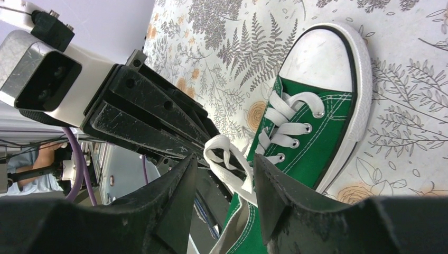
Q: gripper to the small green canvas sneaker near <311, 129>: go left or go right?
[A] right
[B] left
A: [A]
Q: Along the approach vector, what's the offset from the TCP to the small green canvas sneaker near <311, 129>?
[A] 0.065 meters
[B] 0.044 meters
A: [B]
